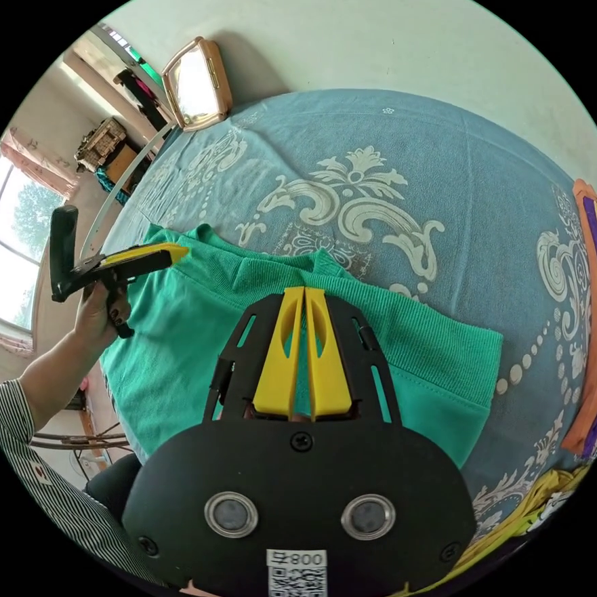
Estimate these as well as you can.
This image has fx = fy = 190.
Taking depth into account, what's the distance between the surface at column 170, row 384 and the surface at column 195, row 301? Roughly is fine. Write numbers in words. thirteen centimetres
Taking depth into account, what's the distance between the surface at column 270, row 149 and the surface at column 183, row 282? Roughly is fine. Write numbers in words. thirty centimetres
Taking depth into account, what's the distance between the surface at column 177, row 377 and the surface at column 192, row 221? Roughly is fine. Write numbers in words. twenty-nine centimetres
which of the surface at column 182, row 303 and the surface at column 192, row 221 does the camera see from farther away the surface at column 192, row 221
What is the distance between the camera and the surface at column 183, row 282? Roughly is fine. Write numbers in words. twenty-seven centimetres
